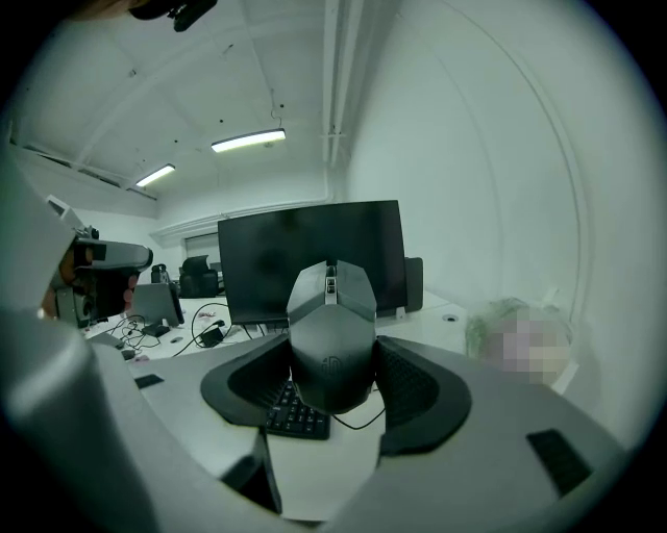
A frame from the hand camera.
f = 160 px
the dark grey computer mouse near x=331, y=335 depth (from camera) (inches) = 3.6
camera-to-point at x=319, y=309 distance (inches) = 3.8
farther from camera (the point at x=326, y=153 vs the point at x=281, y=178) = point at x=281, y=178
